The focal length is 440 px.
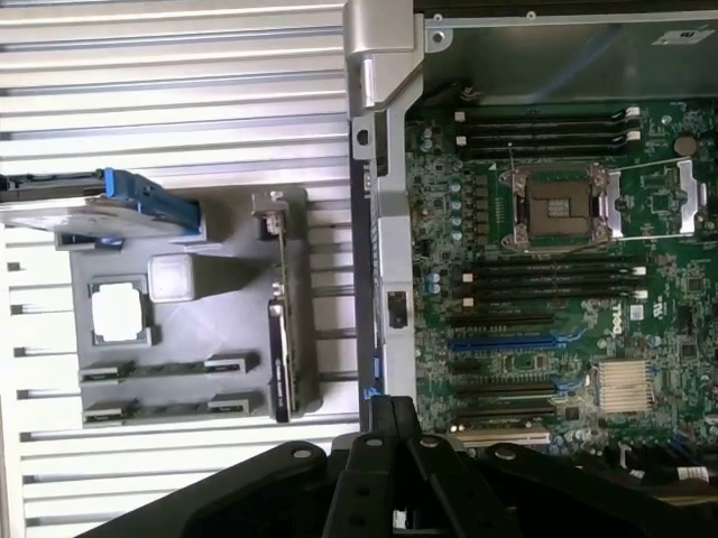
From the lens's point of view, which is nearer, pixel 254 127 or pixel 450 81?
pixel 450 81

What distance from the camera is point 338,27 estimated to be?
0.403m

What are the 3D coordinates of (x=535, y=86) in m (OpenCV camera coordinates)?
(0.144, -0.152, 0.355)

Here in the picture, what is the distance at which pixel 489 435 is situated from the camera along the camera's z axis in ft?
1.233

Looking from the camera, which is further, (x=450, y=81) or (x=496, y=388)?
(x=496, y=388)

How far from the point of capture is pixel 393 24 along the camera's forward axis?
234mm

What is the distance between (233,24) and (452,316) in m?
0.334

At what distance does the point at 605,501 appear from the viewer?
8.3cm

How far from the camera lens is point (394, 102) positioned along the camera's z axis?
0.819 ft

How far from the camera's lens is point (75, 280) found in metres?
0.399

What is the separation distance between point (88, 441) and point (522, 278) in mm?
426

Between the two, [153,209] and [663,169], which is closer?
[153,209]

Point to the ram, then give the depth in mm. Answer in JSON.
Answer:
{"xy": [169, 368], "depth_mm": 399}

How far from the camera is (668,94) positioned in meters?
0.372

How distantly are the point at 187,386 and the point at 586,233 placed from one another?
1.245ft

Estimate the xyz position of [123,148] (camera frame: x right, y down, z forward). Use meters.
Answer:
(-0.218, -0.117, 0.408)

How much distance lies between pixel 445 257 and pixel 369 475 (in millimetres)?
310

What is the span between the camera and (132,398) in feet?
1.313
